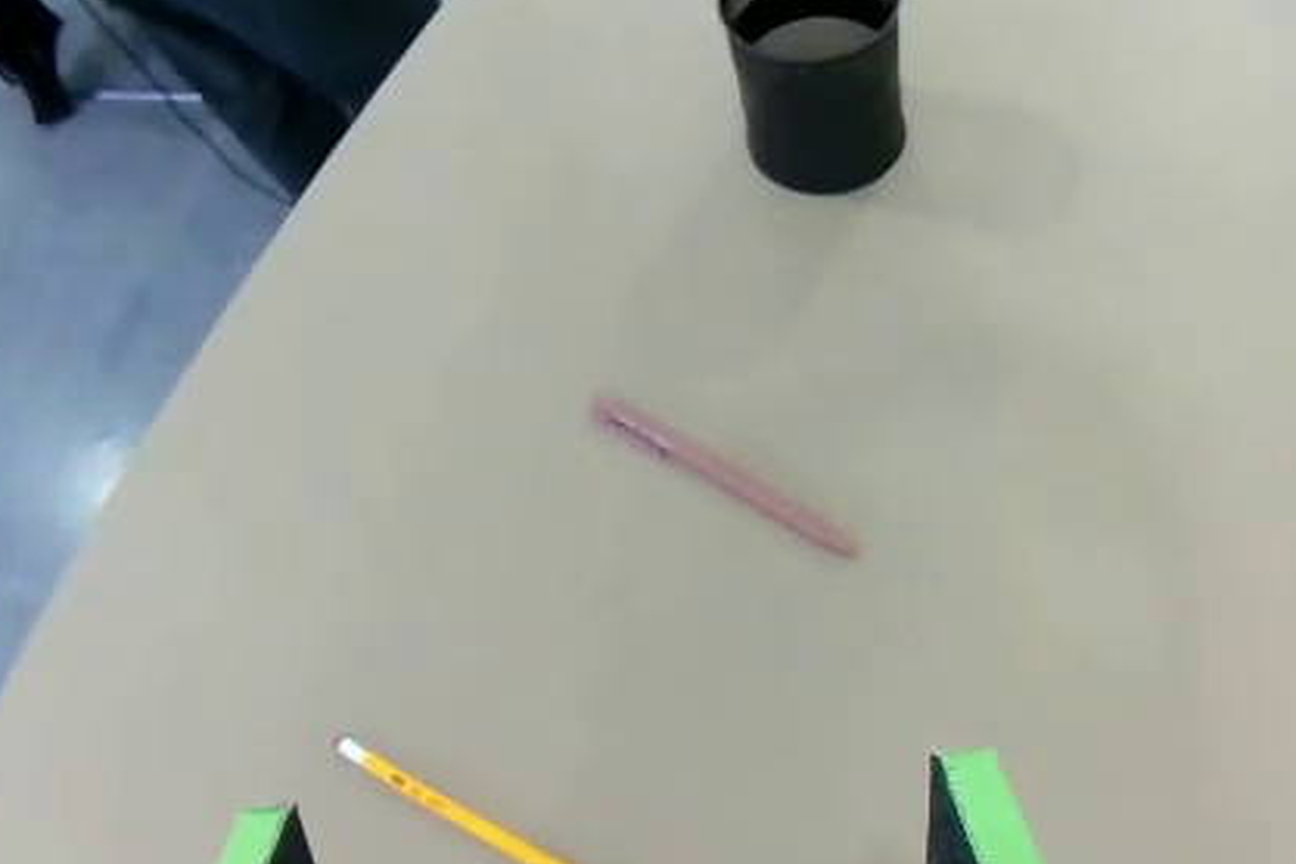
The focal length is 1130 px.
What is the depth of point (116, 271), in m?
1.98
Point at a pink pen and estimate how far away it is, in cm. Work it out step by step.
Position in the image: (610, 408)
Endpoints: (593, 402), (855, 551)
Apparent size = √((855 - 593)² + (551 - 402)²) = 301 px
Actual size ≈ 14.0 cm
Distance = focal length × actual size / apparent size = 1130 × 14.0 / 301 = 52.6 cm
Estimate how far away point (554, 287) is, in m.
0.56
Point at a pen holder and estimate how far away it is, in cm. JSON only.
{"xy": [809, 4], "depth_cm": 51.3}
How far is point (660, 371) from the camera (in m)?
0.53
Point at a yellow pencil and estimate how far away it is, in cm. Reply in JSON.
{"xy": [355, 753], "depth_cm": 48.9}
